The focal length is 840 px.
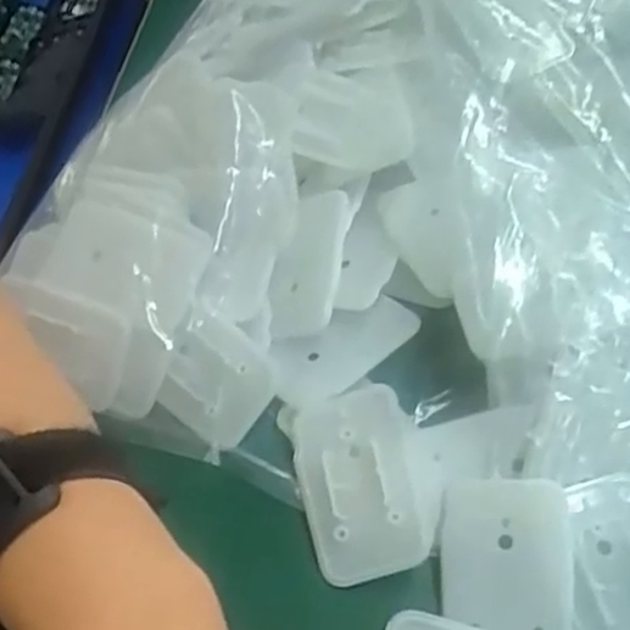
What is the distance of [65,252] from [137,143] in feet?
0.191

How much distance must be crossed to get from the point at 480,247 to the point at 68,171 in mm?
185

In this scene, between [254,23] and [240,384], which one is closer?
[240,384]

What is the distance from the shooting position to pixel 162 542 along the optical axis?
25.7 cm

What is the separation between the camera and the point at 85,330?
342 millimetres

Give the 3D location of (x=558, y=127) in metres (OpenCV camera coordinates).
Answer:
(0.104, -0.080, 0.358)

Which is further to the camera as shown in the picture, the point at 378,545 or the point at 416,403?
the point at 416,403

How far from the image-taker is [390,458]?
30.9 centimetres

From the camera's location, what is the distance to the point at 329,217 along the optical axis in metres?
0.367

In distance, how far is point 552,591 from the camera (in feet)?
0.920

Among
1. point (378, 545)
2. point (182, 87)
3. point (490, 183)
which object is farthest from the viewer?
point (182, 87)

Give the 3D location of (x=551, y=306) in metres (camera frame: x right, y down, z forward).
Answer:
(0.087, -0.003, 0.309)

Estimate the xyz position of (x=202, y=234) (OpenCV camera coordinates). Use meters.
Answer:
(-0.045, -0.033, 0.344)

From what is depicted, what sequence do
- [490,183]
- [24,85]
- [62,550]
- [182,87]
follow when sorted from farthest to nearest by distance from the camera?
[24,85] > [182,87] > [490,183] > [62,550]

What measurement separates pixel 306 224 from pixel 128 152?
84mm

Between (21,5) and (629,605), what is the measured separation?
0.702 meters

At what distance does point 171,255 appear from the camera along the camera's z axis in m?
0.345

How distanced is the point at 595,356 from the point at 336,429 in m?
0.100

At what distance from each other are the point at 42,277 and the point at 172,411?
7.9cm

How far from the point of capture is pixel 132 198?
36.3 cm

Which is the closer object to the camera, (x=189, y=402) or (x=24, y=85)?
(x=189, y=402)

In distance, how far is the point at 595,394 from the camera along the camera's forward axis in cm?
30.2

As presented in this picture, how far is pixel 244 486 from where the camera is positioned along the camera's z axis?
0.324m
